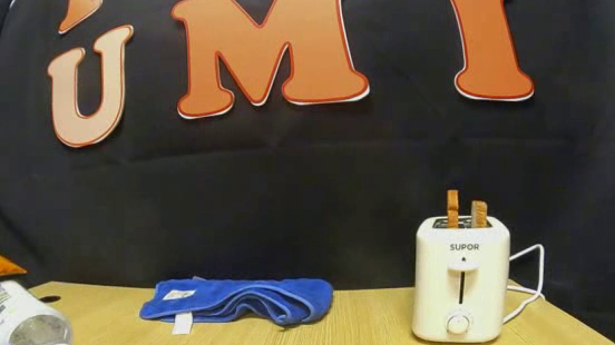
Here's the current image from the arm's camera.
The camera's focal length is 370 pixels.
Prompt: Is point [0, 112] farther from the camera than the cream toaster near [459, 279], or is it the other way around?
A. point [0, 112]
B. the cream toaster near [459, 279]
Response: A.

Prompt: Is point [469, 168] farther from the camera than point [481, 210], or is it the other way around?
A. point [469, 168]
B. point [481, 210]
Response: A.

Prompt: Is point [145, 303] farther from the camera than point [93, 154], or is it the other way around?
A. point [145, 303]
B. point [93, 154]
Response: B.

